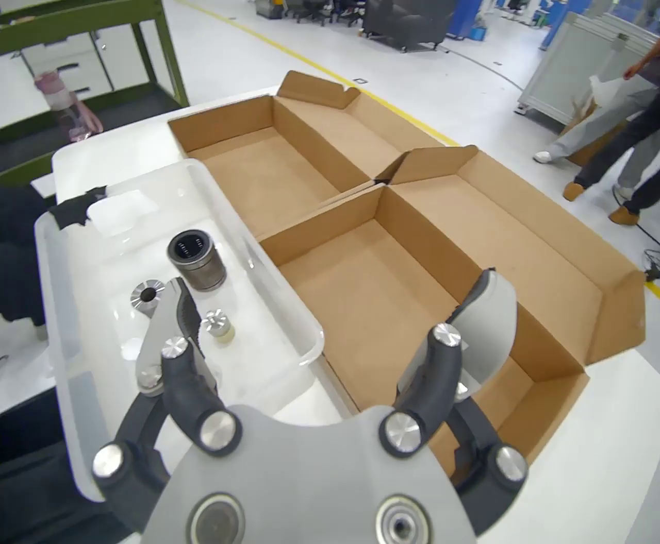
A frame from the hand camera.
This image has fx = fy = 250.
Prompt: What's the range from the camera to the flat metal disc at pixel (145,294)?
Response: about 271 millimeters

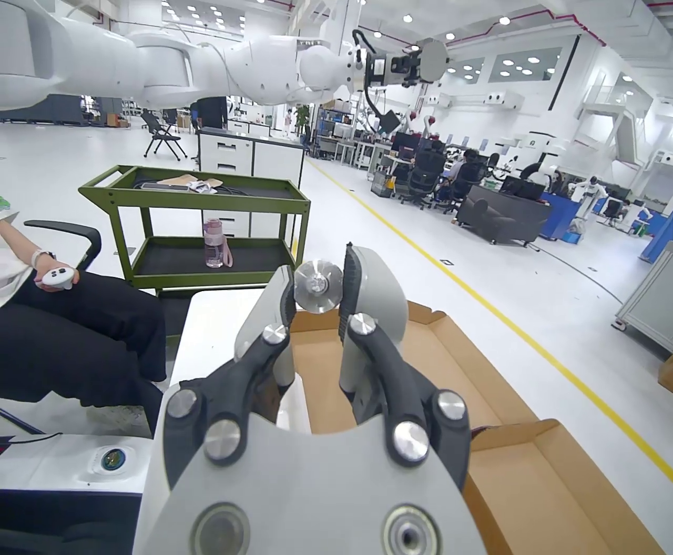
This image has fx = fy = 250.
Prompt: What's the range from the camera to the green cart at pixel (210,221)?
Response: about 1013 millimeters

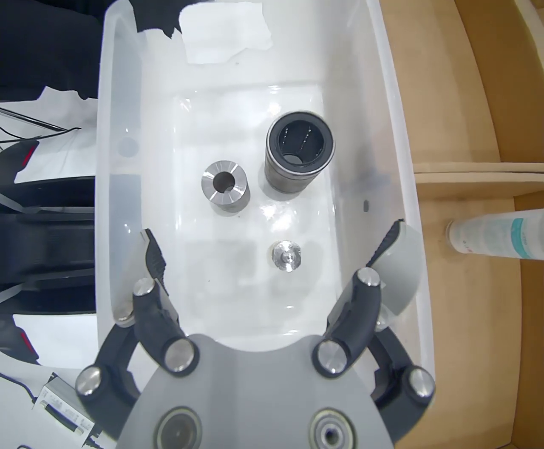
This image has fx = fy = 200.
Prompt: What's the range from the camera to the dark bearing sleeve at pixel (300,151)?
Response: about 190 millimeters

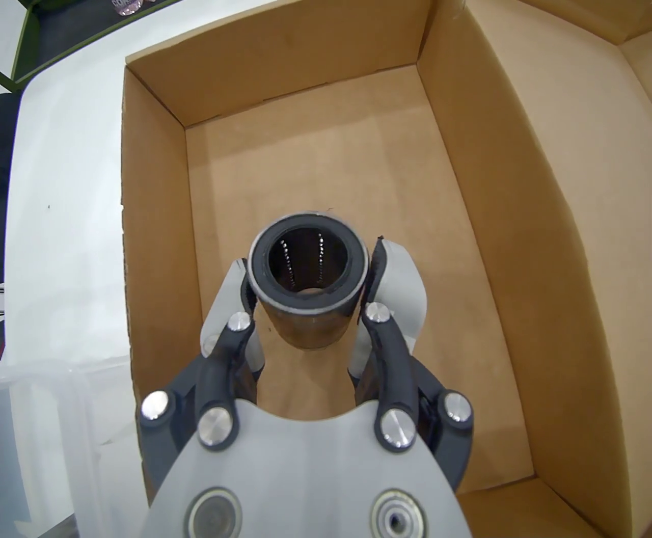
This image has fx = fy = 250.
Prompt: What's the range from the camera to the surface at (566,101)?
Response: about 116 millimeters

